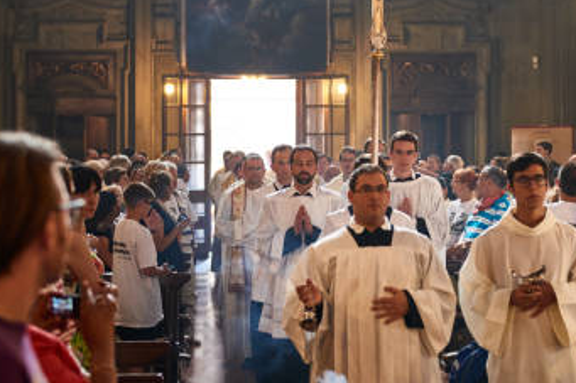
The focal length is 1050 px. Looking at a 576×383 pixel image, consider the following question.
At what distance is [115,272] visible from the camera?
7623 millimetres

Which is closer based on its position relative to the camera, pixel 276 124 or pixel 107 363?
pixel 107 363

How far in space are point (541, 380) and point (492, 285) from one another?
50cm

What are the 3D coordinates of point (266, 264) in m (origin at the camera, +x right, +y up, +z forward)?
(-0.16, -0.55, 8.10)

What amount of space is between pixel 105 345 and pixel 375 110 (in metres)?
4.89

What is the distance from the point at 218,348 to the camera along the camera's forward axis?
10.2 metres

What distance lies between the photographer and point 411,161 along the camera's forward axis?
8.34 metres

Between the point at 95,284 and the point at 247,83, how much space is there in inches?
622

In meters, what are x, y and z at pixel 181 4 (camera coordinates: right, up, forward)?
(-1.87, 3.31, 18.54)

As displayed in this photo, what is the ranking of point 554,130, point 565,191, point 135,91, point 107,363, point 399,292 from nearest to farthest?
1. point 107,363
2. point 399,292
3. point 565,191
4. point 554,130
5. point 135,91

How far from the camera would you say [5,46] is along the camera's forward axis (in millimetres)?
19170

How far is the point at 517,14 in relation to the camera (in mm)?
19127

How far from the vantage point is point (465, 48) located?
62.4 ft

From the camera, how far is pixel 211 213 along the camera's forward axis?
1746 cm

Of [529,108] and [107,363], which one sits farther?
[529,108]

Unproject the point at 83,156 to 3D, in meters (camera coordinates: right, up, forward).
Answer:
(-3.73, 0.66, 19.56)

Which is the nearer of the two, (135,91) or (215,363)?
(215,363)

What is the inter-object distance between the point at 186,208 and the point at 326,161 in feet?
8.75

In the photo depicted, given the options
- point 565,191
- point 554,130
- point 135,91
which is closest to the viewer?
point 565,191

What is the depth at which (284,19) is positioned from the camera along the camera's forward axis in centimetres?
1861

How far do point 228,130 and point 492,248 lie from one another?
1424 centimetres

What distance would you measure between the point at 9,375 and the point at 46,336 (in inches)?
26.9

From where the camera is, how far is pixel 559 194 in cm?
757
